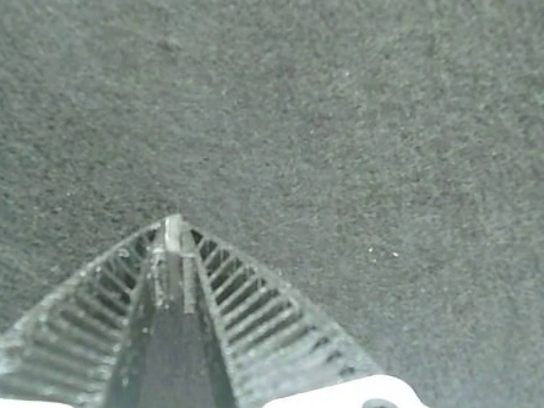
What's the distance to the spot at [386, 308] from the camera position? 128 mm
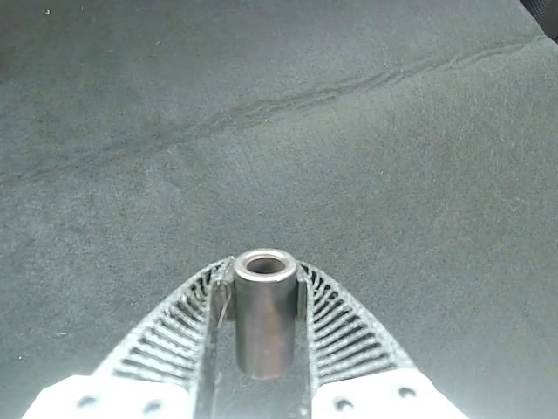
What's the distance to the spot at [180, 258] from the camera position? 250 mm
